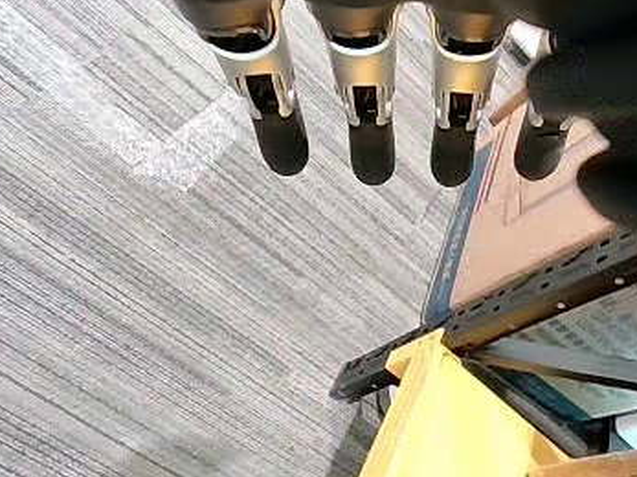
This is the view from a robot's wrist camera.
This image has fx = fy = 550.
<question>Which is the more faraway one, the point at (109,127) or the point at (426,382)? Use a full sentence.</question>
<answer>Comparing the point at (109,127) with the point at (426,382), the object at greater depth is the point at (109,127).</answer>
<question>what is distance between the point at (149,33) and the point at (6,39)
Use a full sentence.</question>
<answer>As the crow flies, the point at (149,33) to the point at (6,39) is 6.6 inches.</answer>
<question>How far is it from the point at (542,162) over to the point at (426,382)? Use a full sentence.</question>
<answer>Between the point at (542,162) and the point at (426,382), the distance is 16.0 inches.</answer>
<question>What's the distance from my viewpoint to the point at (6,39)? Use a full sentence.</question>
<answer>From the lens, the point at (6,39) is about 28.1 inches away.</answer>
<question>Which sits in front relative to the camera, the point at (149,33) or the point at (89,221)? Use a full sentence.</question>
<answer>In the comparison between the point at (149,33) and the point at (89,221), the closer to the camera is the point at (89,221).</answer>
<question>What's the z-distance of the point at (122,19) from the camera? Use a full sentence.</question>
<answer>Along the camera's viewing axis, the point at (122,19) is 31.7 inches out.</answer>
